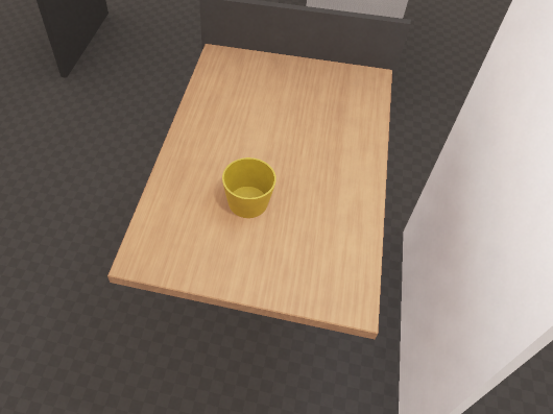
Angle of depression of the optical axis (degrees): 54
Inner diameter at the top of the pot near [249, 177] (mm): 103
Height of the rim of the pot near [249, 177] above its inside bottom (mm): 80
